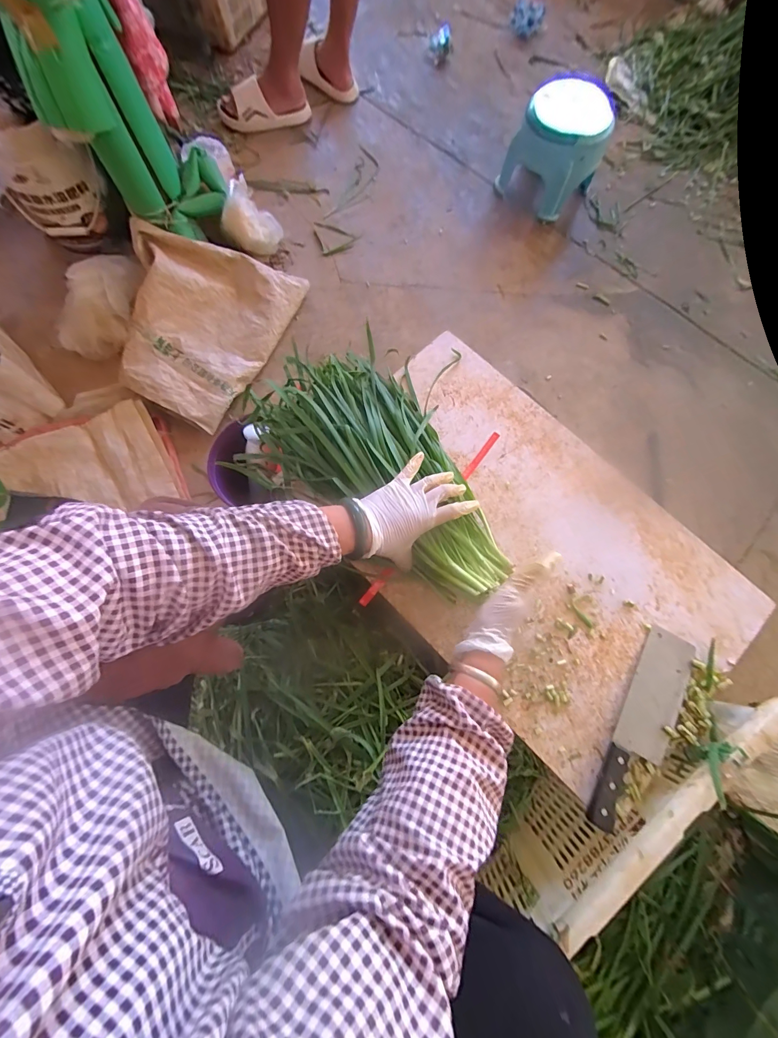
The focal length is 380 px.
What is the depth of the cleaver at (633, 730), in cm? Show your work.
Edges: (675, 635), (606, 832)
Actual size ≈ 28.0 cm
Size in pixels = √((675 - 606)² + (832 - 635)²) = 209 px
Depth = focal length × actual size / size in pixels = 380 × 28.0 / 209 = 50.9 cm
